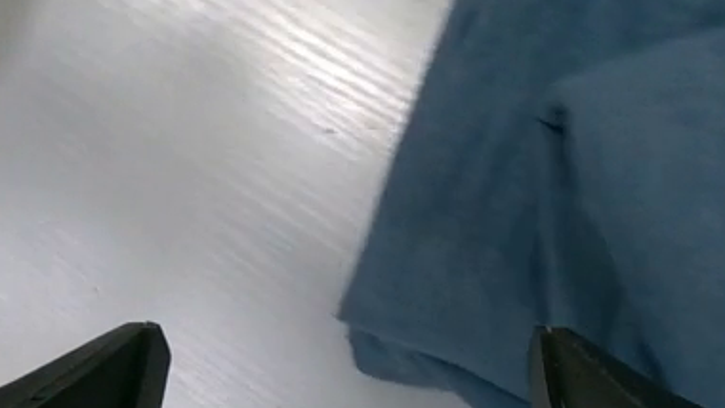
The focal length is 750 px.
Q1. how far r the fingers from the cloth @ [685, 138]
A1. The gap is 4.7 inches.

